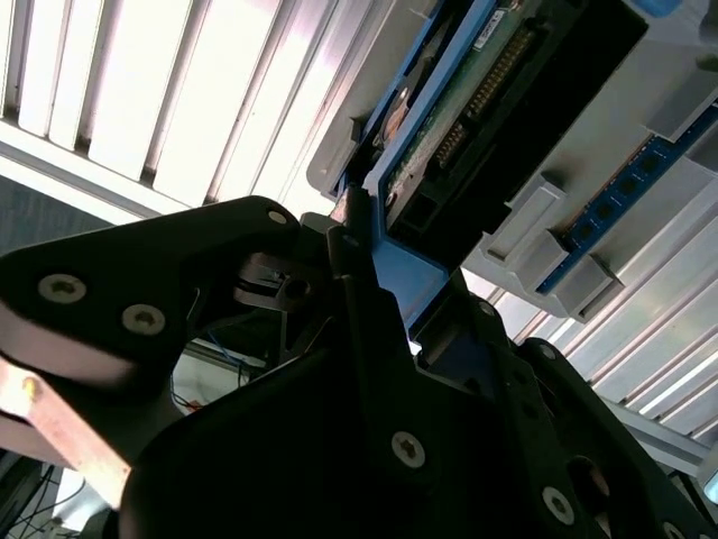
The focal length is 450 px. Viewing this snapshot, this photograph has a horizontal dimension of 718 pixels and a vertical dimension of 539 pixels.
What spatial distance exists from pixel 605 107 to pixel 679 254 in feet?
0.40

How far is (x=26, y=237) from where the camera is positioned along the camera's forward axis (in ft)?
4.18

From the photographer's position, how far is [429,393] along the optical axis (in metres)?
0.08

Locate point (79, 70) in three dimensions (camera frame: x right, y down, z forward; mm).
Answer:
(-152, -107, 239)

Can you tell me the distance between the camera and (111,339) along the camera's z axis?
2.45 inches

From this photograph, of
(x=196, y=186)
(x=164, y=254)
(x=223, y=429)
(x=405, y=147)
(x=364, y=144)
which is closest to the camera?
(x=223, y=429)

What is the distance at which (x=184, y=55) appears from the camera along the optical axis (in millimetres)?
234

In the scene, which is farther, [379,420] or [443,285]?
[443,285]

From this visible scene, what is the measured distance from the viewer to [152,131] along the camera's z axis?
0.26 metres

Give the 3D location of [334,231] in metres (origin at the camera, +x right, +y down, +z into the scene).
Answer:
(-0.006, -0.009, 0.114)

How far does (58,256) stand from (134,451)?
3.4 cm

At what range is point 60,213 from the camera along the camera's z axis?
1.22m

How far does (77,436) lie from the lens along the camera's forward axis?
0.203ft

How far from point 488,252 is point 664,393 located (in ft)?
0.71

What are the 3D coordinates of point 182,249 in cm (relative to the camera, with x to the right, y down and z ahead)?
(-3.3, -0.3, 8.4)

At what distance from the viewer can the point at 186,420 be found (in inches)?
2.43

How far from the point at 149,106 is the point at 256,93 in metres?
0.06

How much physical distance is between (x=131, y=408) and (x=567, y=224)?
0.27 meters

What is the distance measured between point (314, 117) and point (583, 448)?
0.21 meters

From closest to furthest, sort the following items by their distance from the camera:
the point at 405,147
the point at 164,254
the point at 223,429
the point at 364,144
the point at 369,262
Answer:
the point at 223,429 < the point at 164,254 < the point at 369,262 < the point at 405,147 < the point at 364,144

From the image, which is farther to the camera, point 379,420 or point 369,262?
point 369,262

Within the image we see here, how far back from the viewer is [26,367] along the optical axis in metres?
0.06
